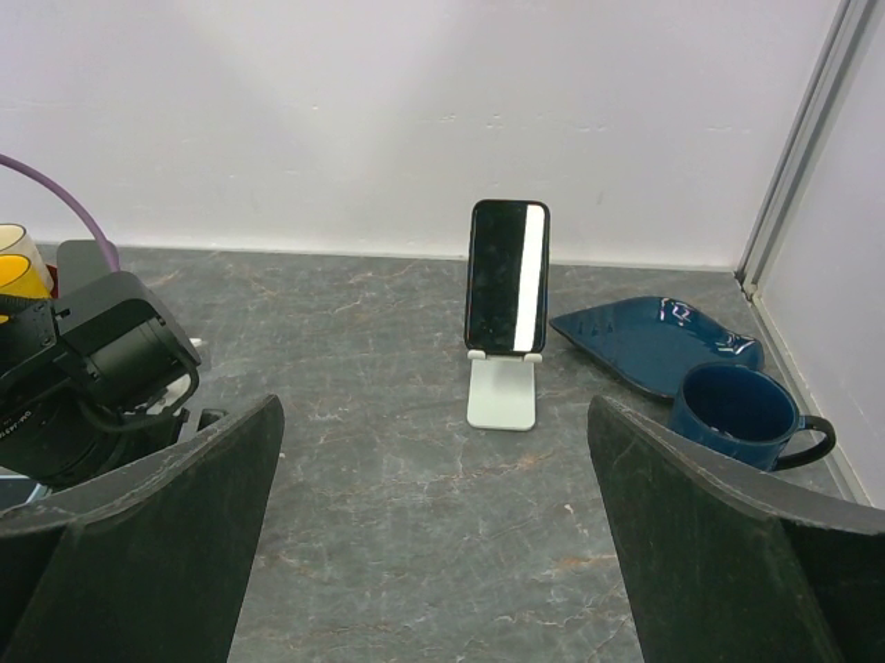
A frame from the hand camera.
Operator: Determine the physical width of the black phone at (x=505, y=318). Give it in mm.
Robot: 74 mm.
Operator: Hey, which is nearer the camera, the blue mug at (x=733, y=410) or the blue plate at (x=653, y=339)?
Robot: The blue mug.
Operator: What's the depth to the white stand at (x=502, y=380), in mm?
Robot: 563 mm.
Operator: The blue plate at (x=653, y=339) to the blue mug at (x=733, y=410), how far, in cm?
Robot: 13.2 cm.
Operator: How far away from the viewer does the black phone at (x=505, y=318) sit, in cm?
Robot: 50.2 cm.
